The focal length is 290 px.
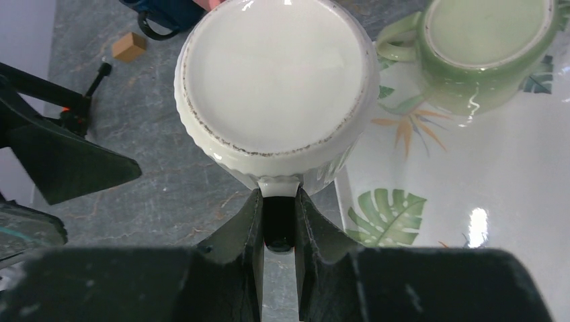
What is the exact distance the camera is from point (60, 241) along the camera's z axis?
0.131m

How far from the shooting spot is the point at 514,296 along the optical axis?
31 mm

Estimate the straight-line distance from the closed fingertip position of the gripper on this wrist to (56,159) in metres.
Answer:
0.174

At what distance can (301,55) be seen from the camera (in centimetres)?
11.3

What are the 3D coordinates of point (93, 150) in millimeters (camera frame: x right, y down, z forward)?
(-138, -8, 208)

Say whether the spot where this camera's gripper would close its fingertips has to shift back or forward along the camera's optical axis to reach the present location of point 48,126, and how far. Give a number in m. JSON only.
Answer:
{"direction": "forward", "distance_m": 0.055}

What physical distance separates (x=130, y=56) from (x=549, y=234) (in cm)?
58.2

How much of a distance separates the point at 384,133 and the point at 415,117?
0.033 metres

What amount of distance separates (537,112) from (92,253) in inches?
12.70

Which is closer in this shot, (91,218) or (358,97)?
(358,97)

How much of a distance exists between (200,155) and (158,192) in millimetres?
97

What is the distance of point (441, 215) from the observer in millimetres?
270

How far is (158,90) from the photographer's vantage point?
0.455m

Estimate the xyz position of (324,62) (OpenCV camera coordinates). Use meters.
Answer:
(0.016, -0.038, 0.112)

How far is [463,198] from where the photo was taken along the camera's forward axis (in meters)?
0.263

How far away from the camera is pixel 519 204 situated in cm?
24.5

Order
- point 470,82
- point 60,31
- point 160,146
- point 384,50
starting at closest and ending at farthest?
point 470,82 → point 384,50 → point 160,146 → point 60,31

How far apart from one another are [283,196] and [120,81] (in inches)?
19.34

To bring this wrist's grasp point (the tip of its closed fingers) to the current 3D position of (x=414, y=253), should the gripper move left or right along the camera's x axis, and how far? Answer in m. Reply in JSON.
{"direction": "right", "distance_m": 0.017}

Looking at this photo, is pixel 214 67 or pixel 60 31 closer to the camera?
pixel 214 67

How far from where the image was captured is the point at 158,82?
45.8 centimetres

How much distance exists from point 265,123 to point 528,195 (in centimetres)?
25.6

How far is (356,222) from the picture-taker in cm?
30.5

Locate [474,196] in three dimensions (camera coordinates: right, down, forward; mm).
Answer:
(172, 31, 260)

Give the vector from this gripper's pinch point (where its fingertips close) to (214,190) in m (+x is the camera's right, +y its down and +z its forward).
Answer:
(-0.092, 0.022, 0.244)

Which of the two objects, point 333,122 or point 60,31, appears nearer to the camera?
point 333,122

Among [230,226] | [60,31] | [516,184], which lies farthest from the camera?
[60,31]
